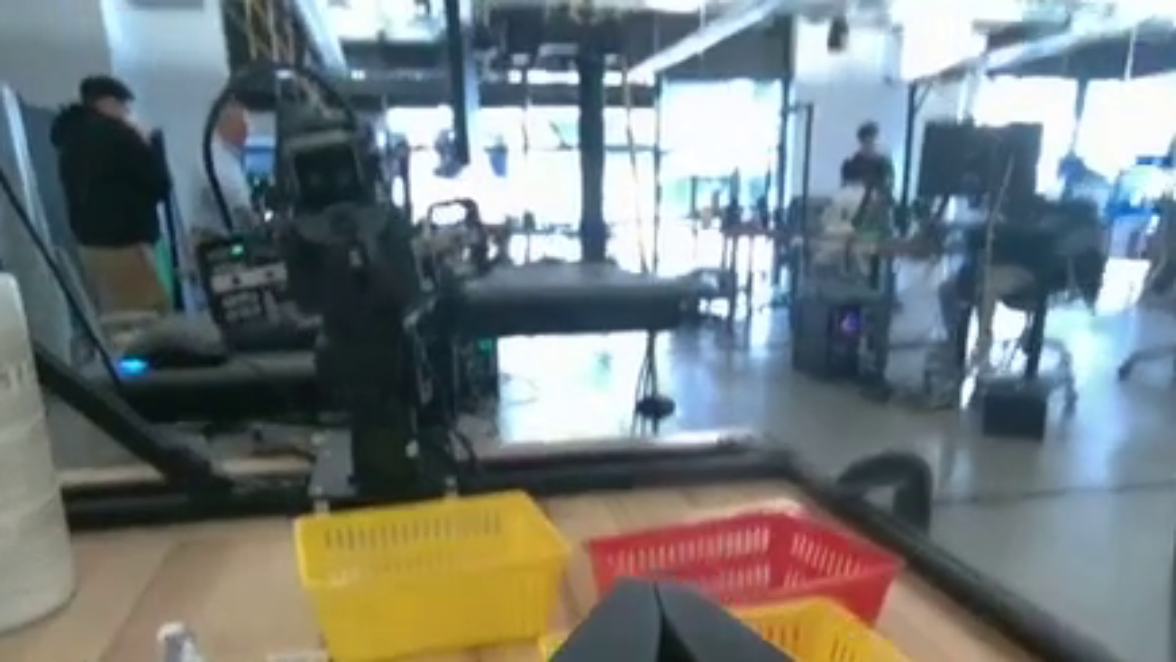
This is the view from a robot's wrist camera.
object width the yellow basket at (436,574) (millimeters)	142
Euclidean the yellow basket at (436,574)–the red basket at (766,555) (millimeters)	214
